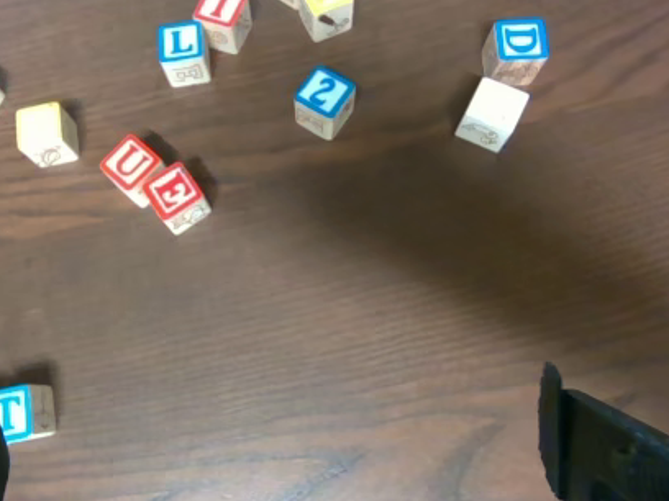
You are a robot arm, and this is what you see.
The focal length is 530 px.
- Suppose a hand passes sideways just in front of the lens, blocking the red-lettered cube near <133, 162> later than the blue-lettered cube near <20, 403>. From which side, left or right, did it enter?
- left
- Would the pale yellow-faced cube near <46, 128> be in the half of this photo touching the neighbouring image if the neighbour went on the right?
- no
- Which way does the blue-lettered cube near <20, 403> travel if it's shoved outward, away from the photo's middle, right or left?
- left
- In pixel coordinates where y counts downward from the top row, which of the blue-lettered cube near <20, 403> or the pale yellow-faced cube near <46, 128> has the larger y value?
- the blue-lettered cube
